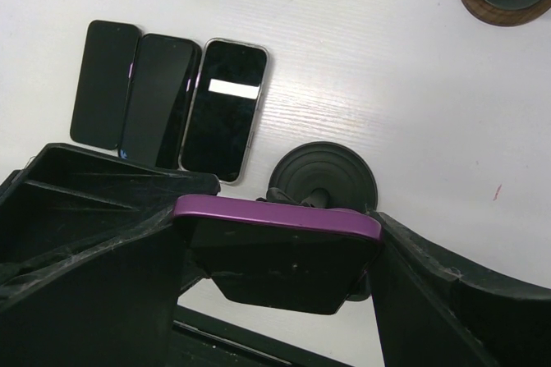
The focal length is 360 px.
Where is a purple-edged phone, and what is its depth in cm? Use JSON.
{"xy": [286, 255], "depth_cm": 12.9}
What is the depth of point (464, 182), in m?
0.35
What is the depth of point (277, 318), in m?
0.39
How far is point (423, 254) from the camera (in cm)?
9.1
